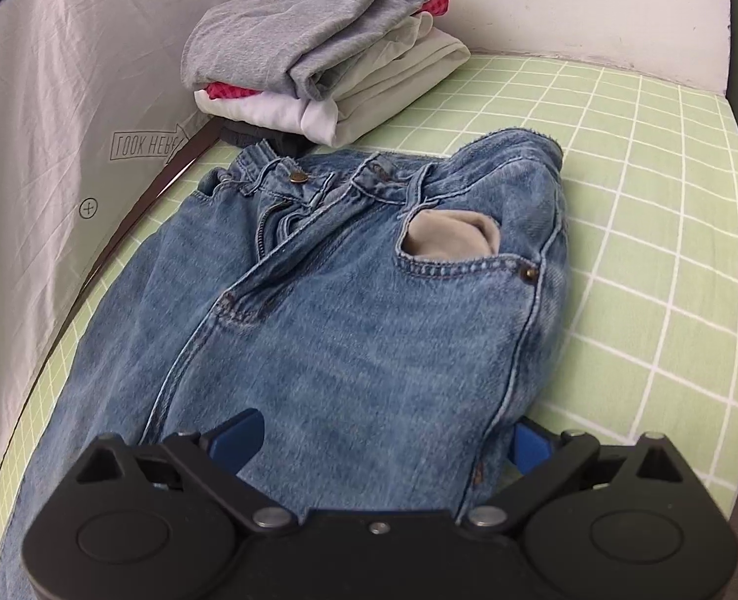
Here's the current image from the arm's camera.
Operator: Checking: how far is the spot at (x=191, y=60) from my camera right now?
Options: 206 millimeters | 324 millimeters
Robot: 324 millimeters
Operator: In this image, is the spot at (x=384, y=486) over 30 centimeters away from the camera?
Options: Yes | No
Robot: No
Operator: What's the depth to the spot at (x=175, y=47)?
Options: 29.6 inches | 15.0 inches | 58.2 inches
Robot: 15.0 inches
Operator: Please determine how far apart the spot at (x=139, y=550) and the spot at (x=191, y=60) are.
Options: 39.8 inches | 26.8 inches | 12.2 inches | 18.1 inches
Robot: 18.1 inches
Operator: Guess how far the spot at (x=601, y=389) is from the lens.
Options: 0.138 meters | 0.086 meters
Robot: 0.138 meters
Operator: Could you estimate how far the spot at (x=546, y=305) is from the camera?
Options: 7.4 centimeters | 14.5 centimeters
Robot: 14.5 centimeters
